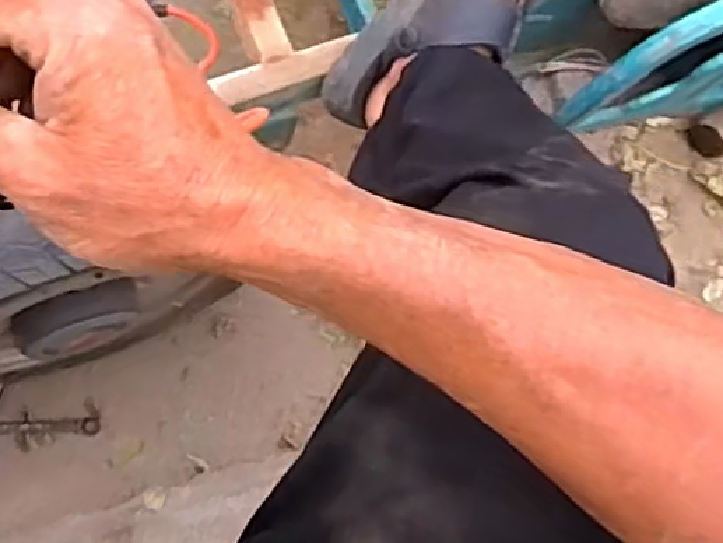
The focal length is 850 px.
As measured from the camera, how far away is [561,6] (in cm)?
81.7

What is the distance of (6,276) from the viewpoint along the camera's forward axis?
60.4 centimetres

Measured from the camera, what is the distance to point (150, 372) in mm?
1008

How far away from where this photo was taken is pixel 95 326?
0.78 metres

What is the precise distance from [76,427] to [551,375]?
0.82 meters

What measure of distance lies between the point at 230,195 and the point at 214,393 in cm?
78.4

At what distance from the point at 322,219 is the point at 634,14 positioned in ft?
1.95

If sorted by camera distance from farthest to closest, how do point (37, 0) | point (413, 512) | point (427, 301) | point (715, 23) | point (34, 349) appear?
point (34, 349), point (715, 23), point (413, 512), point (427, 301), point (37, 0)

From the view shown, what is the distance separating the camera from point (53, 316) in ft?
2.45

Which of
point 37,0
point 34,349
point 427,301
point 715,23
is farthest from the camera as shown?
point 34,349

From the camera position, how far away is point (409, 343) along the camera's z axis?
0.916 ft

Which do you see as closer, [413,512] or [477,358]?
[477,358]

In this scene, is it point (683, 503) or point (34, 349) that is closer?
point (683, 503)

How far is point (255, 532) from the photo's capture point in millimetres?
469

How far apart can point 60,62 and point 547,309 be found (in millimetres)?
166

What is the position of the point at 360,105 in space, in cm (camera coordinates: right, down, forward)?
(-0.5, -14.9, 76.4)

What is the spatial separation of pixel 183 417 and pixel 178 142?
0.80 metres

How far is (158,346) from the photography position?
3.331 ft

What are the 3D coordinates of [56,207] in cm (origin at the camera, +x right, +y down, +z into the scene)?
(-9.3, -1.9, 24.5)

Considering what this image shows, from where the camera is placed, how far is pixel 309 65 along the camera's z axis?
0.77m

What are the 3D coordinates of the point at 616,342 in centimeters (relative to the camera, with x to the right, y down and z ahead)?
(7.7, 2.2, 27.6)

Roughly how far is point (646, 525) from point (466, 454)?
78mm

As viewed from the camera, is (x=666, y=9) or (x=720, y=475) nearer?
(x=720, y=475)
